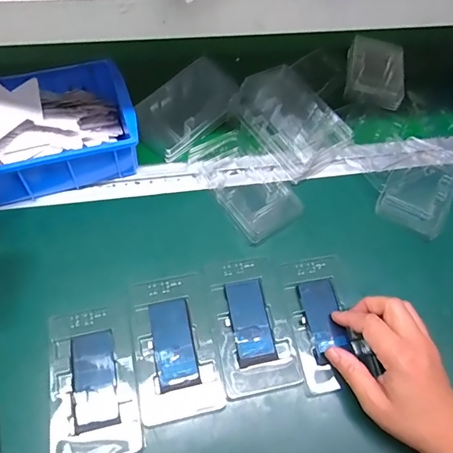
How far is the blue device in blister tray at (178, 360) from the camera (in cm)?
38.7
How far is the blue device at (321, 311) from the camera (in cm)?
41.3
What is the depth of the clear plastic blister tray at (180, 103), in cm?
51.8
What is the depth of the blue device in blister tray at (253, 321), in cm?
40.1
